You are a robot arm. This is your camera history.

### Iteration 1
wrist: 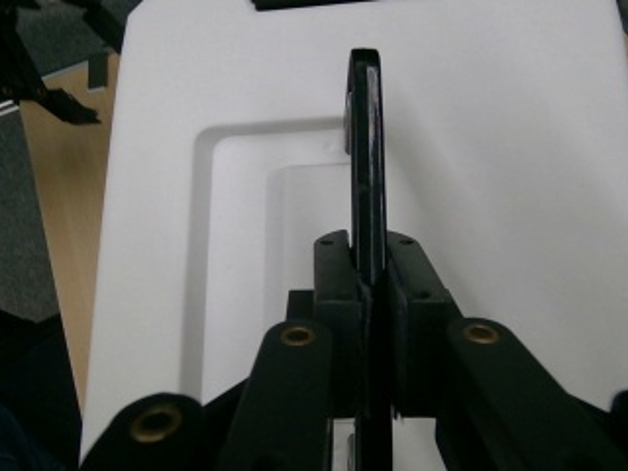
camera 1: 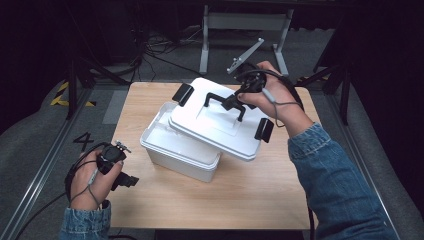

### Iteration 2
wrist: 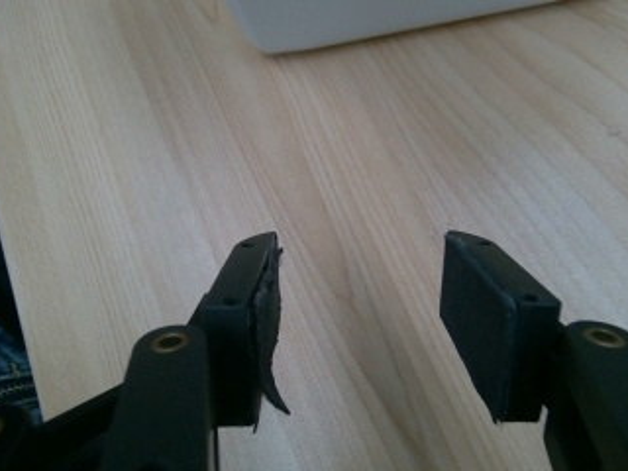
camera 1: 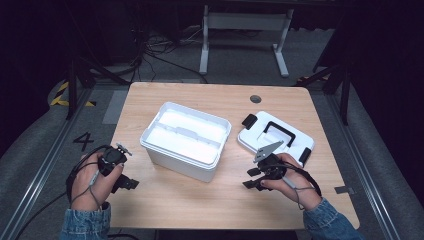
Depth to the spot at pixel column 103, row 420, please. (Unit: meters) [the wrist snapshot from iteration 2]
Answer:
0.065m
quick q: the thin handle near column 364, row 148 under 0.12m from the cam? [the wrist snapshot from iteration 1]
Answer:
yes
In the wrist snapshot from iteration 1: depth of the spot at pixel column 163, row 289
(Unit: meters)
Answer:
0.176m
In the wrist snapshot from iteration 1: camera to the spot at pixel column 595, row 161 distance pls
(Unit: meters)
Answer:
0.164m
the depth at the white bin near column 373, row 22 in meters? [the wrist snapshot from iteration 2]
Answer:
0.163m
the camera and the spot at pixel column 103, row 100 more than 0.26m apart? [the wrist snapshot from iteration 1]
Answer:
yes
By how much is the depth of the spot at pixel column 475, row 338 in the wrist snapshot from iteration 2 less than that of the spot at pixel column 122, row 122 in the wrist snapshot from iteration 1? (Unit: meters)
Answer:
0.113m
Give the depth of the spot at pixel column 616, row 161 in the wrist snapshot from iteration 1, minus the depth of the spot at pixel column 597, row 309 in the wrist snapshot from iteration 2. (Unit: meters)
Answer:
0.028m
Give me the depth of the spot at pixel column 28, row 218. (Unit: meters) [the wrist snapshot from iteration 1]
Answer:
1.173m
